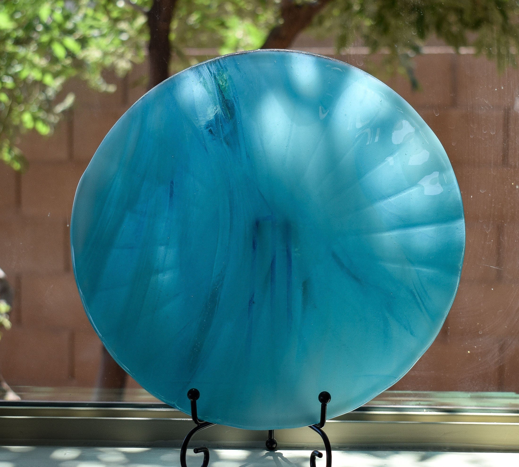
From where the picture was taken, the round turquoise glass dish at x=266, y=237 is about 0.715 m away.
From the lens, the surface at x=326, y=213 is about 0.716 m away.
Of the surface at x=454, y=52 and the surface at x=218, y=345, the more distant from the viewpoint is the surface at x=454, y=52.
